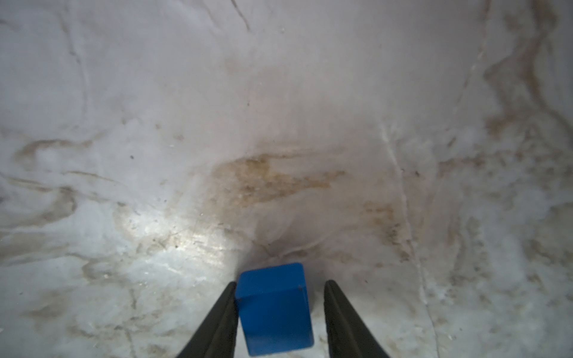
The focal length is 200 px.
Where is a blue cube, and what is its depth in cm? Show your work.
Location: (271, 296)
Endpoints: (239, 315), (308, 304)
Span in pixels = √((308 - 239)² + (315 - 304)²) = 70 px
True span ≈ 2.9 cm
Distance = focal length × true span / span in pixels = 200 × 2.9 / 70 = 8.3 cm
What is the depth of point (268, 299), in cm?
8.2
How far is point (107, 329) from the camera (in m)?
0.10
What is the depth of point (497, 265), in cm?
9.8
